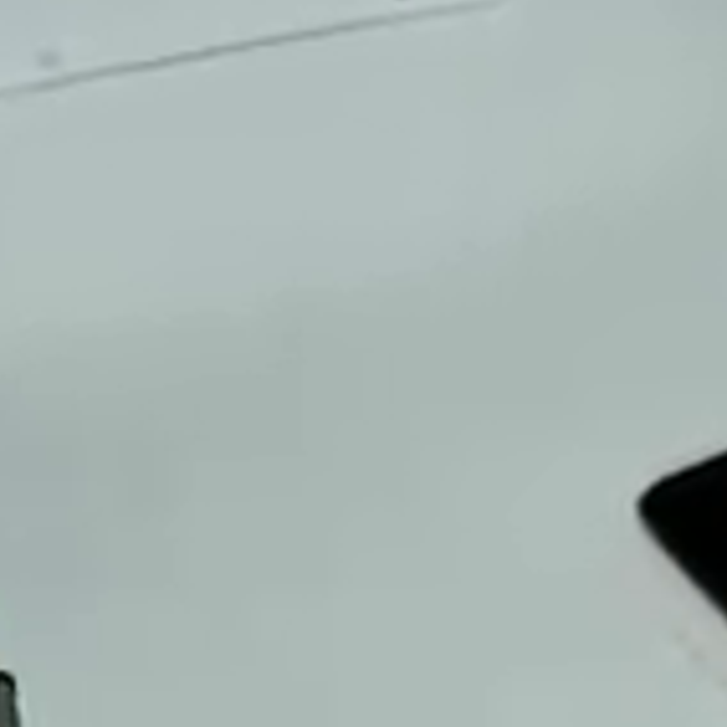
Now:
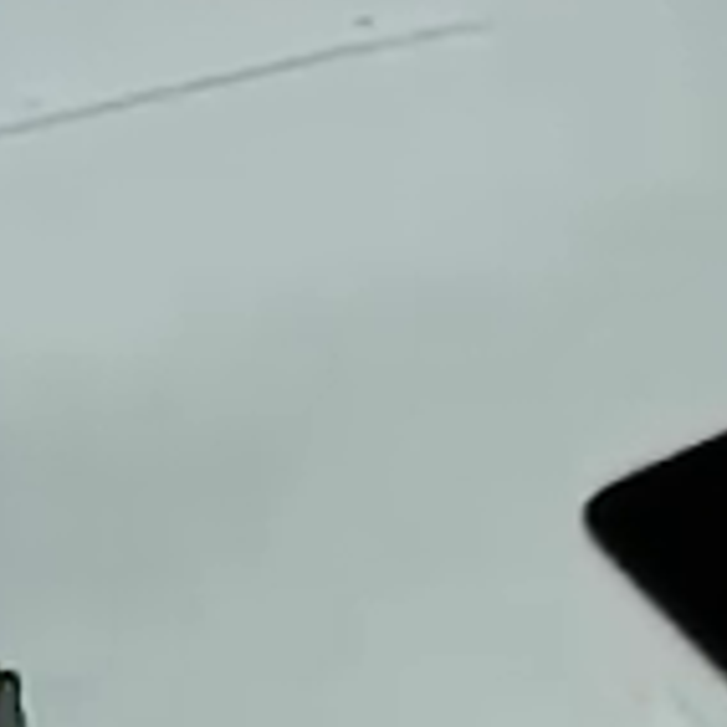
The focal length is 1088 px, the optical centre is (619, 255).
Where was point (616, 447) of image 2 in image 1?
[667, 442]
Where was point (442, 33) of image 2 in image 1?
[480, 6]
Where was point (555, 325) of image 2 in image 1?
[602, 308]
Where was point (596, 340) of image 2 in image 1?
[644, 325]
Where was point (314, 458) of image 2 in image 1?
[353, 436]
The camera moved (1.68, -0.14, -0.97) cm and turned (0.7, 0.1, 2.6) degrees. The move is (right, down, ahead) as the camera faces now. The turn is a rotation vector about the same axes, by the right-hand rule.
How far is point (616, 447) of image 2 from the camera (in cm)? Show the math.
Match in image 1: (667, 442)
Lens distortion: small
Without the rotation = (667, 442) rotated by (-0.7, -0.1, -2.6) degrees = (674, 453)
Shift in x = 674 − 616 = 58 px
Pixels from centre = 674 − 619 = 55 px
Depth = (focal length × move right − pixels from centre × move ahead) ÷ shift = (1088 × 1.68 − 55 × (-0.97)) ÷ 58 = (1827.84 − (-53.35)) ÷ 58 = 1881.19 ÷ 58 = 32.4 cm
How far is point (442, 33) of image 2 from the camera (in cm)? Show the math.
Match in image 1: (480, 6)
Lens distortion: small
Without the rotation = (480, 6) rotated by (-0.7, -0.1, -2.6) degrees = (468, 26)
Shift in x = 468 − 442 = 26 px
Pixels from centre = 468 − 619 = -151 px
Depth = (focal length × move right − pixels from centre × move ahead) ÷ shift = (1088 × 1.68 − (-151) × (-0.97)) ÷ 26 = (1827.84 − 146.47) ÷ 26 = 1681.37 ÷ 26 = 64.7 cm
